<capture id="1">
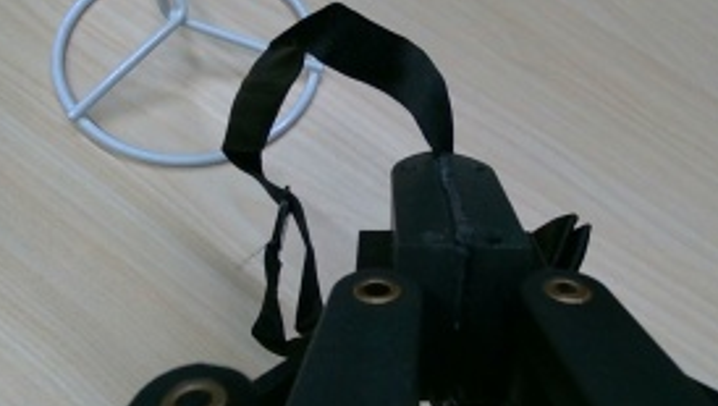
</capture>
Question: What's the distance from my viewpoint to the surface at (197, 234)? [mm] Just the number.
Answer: 267

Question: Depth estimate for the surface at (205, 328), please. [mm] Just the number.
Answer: 252

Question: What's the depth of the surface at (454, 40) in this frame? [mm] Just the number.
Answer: 333

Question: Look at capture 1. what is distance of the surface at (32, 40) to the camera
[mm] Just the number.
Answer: 298

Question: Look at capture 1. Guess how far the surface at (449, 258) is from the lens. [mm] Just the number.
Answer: 82

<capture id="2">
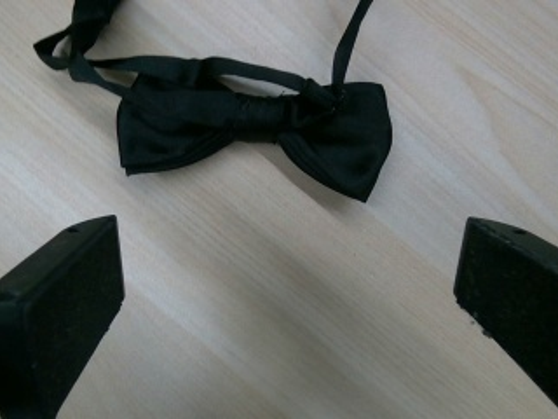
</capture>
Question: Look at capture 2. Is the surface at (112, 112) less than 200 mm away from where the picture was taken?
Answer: yes

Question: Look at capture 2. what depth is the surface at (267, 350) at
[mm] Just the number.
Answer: 147

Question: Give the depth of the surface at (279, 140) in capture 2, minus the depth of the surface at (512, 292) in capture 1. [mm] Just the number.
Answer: 58

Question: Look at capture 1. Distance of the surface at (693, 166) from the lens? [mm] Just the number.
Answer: 319

